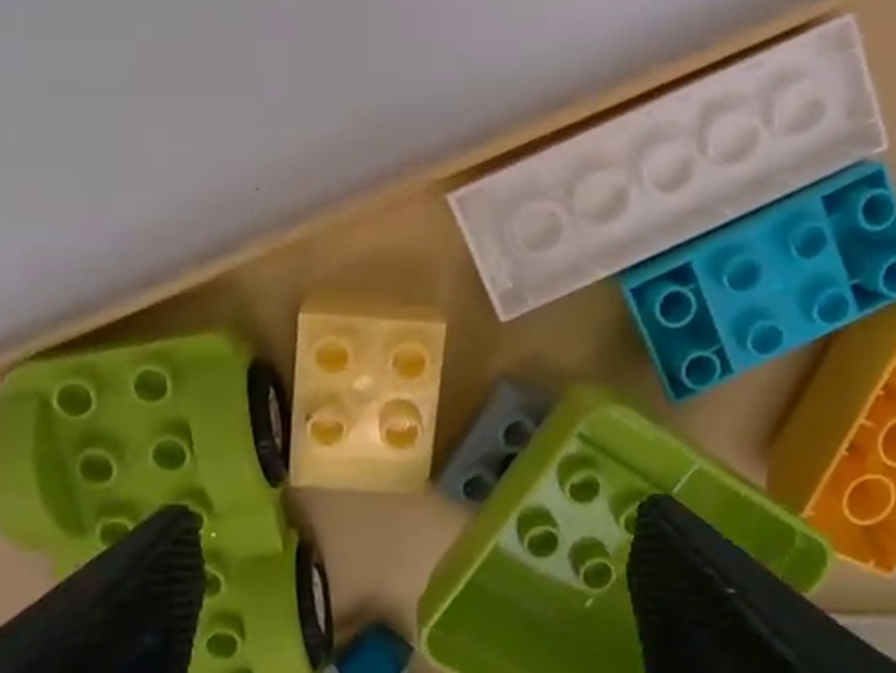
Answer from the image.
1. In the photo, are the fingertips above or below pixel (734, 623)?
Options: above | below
above
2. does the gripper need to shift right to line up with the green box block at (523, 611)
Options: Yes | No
Yes
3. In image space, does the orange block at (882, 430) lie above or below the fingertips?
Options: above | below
above
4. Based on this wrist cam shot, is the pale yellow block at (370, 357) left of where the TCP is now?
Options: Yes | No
Yes
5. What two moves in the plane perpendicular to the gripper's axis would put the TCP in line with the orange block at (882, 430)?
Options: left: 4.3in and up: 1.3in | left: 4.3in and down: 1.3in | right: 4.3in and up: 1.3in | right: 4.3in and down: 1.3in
right: 4.3in and down: 1.3in
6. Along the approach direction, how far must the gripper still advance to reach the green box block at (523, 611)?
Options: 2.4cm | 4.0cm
4.0cm
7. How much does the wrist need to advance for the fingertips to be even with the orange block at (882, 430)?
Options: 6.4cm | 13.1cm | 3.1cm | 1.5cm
6.4cm
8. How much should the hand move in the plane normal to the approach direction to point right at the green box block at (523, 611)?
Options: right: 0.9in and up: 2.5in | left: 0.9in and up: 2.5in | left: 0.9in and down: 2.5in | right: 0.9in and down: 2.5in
right: 0.9in and down: 2.5in
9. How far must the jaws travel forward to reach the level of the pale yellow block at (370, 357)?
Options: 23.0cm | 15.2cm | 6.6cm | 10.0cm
6.6cm
